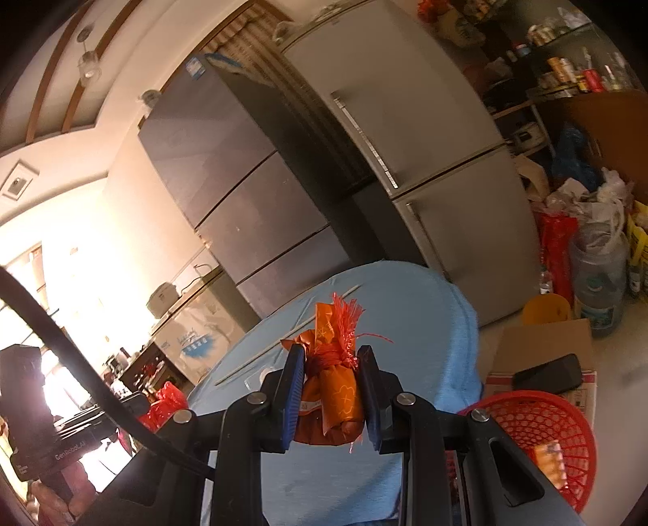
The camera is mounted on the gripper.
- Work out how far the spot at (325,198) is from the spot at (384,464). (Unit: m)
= 0.996
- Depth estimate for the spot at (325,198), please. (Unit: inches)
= 40.7
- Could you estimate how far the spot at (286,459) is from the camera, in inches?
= 12.3
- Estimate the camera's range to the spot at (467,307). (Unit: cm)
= 39.3
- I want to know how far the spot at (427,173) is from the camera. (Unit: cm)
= 75.8
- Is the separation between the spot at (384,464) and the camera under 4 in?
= no
